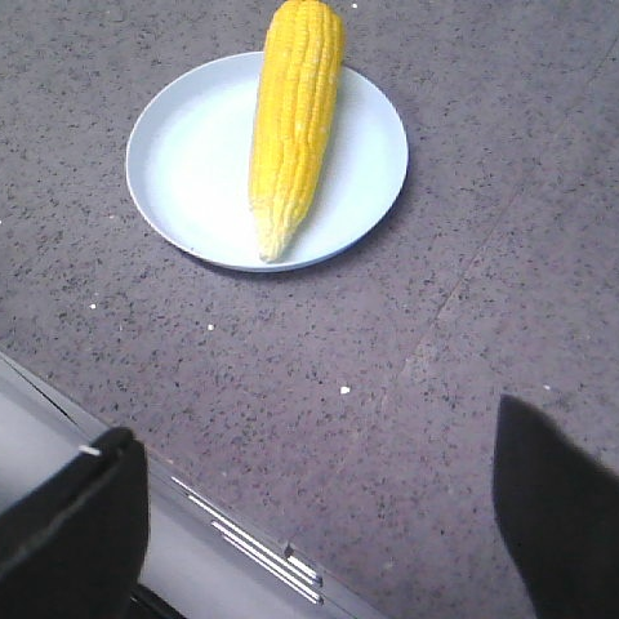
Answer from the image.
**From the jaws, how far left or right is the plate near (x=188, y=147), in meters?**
left by 0.091 meters

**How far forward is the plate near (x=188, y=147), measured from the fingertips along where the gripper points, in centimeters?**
34.9 centimeters

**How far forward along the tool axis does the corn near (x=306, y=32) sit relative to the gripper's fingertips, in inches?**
13.5 inches

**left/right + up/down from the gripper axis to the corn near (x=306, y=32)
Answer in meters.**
left by 0.009 meters, up by 0.084 meters

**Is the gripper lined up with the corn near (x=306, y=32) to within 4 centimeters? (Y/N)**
N

